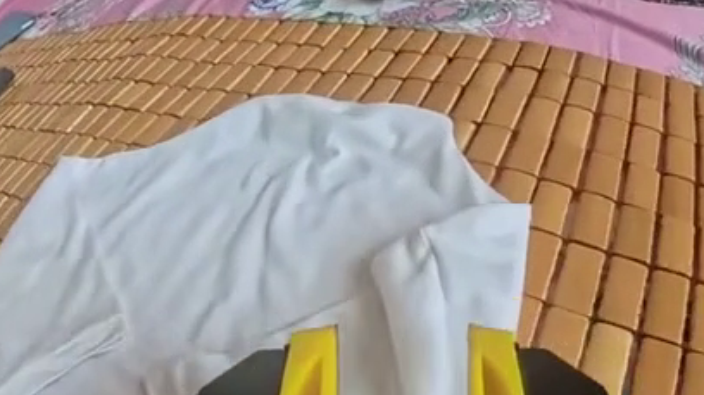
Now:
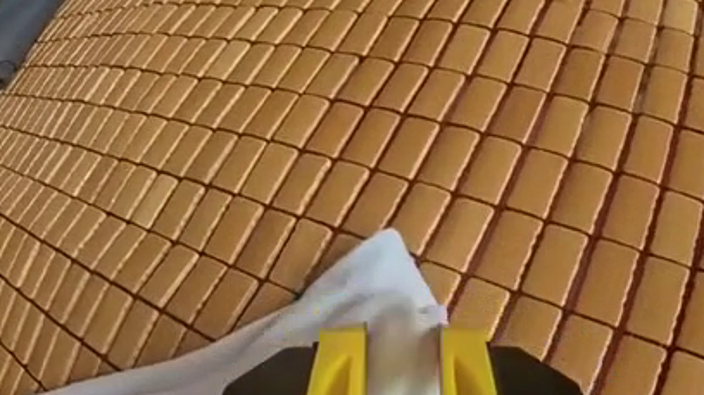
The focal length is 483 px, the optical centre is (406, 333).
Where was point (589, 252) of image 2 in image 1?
out of view
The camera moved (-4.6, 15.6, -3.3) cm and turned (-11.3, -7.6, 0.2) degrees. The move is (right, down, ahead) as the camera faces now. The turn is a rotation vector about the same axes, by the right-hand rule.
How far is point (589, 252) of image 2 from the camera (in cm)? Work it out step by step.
In image 1: out of view, so can't triangulate
Estimated depth ~ 18.8 cm
